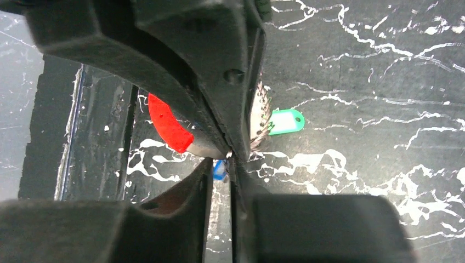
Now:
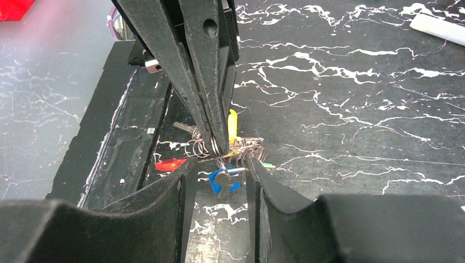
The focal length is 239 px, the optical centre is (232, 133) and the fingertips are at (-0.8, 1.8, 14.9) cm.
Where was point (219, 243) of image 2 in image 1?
[218, 196]
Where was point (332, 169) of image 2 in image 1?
[351, 114]
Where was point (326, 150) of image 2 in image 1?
[347, 90]
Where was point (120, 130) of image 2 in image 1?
[93, 65]
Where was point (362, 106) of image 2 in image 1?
[404, 28]
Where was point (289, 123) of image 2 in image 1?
[304, 53]
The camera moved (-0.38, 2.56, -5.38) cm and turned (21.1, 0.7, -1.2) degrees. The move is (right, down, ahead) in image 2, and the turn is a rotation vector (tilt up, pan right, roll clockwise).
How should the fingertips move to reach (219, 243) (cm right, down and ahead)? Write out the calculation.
Match in image 1: (218, 196)
Lens distortion: small
With the camera's turn undone = (218, 196) rotated by (-21.1, -0.7, 1.2) degrees = (209, 305)
Disparity in y = 305 - 243 = 62 px
Pixels from centre = 305 - 133 = 172 px
Depth = (focal length * move down - pixels from centre * move ahead) / disparity = (239 * 2.56 - 172 * (-5.38)) / 62 = (611.84 - (-925.36)) / 62 = 1537.2 / 62 = 24.8 cm
Right of the camera ≈ -1.5 cm
Down from the camera ≈ 11.5 cm
From the fingertips = (right, down, depth) - fingertips = (-1.5, 11.5, 24.8) - (-0.8, 1.8, 14.9) = (-0.7, 9.7, 9.9) cm
Between the fingers? no
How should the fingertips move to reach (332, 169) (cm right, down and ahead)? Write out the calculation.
Match in image 1: (351, 114)
Lens distortion: small
With the camera's turn undone = (351, 114) rotated by (-21.1, -0.7, 1.2) degrees = (352, 207)
Disparity in y = 207 - 169 = 38 px
Pixels from centre = 207 - 133 = 74 px
Depth = (focal length * move down - pixels from centre * move ahead) / disparity = (239 * 2.56 - 74 * (-5.38)) / 38 = (611.84 - (-398.12)) / 38 = 1009.96 / 38 = 26.6 cm
Right of the camera = (x - centre x) * depth / focal length = (332 - 232) * 26.6 / 239 = 11.1 cm
Down from the camera = (y - centre y) * depth / focal length = (169 - 133) * 26.6 / 239 = 4.0 cm
From the fingertips = (right, down, depth) - fingertips = (11.1, 4.0, 26.6) - (-0.8, 1.8, 14.9) = (11.9, 2.2, 11.7) cm
Between the fingers? no
